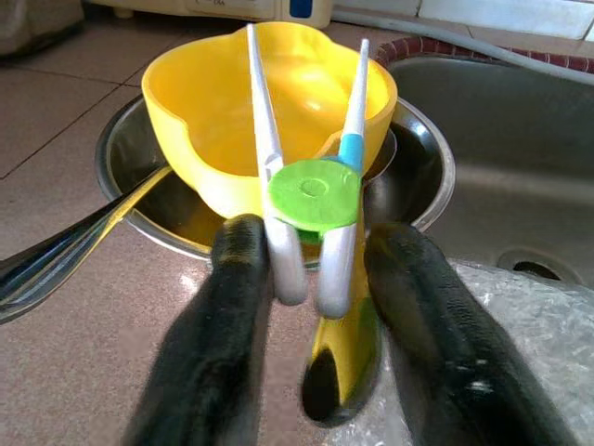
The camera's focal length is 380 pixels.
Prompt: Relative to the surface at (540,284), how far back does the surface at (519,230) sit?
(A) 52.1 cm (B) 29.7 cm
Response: B

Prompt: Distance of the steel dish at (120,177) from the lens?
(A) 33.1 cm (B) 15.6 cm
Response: B

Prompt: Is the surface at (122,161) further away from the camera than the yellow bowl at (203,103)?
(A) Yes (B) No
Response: B

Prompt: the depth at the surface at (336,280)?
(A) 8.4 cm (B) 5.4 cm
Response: A

